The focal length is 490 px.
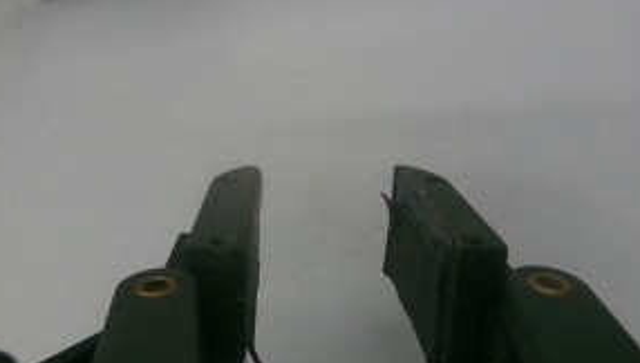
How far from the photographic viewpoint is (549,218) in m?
0.13

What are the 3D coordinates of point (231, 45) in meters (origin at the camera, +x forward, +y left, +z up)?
(0.200, 0.037, 0.056)

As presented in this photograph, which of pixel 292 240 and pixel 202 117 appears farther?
pixel 202 117

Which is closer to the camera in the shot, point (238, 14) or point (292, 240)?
point (292, 240)

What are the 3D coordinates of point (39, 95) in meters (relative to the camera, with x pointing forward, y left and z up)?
(0.214, 0.130, 0.040)

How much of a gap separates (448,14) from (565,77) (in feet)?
0.16

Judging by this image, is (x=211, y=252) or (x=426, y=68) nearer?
(x=211, y=252)

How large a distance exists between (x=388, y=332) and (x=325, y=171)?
0.05 m

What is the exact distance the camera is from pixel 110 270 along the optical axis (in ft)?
0.51

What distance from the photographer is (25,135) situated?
20.1 centimetres

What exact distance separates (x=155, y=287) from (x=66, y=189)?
0.13 meters

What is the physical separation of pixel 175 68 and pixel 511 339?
0.17 meters

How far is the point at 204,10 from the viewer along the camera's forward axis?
0.714 ft

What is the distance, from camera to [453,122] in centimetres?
15.5

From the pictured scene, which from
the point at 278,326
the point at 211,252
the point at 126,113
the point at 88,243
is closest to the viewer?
the point at 211,252

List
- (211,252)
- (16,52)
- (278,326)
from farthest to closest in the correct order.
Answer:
(16,52) → (278,326) → (211,252)

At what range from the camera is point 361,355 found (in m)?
0.12

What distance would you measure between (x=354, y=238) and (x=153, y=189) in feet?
0.25

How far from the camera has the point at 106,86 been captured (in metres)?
0.21

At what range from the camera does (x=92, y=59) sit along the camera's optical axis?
21.9 cm

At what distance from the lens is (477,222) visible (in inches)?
3.07

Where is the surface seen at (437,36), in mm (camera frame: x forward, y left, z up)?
(176, -41, 51)
